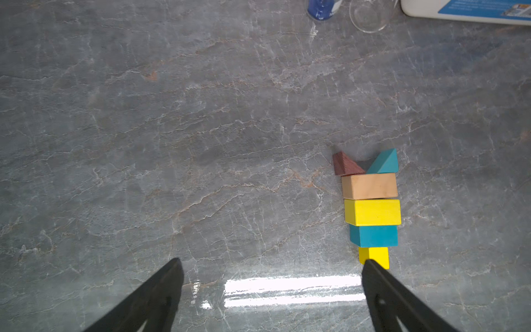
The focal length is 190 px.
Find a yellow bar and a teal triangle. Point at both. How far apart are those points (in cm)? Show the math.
Yellow bar: at (372, 212), depth ≈ 22.7 cm
Teal triangle: at (385, 163), depth ≈ 23.5 cm
Offset across the image ≈ 5.9 cm
Depth offset = 23.5 - 22.7 = 0.8 cm
Distance = sqrt(offset across the image^2 + depth offset^2) = sqrt(5.9^2 + 0.8^2) = 6.0 cm
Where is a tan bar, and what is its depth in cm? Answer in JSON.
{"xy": [369, 186], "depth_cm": 23.0}
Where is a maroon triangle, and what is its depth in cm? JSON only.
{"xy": [343, 166], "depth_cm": 23.4}
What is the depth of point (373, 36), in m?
0.288
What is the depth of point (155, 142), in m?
0.243
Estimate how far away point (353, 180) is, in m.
0.230
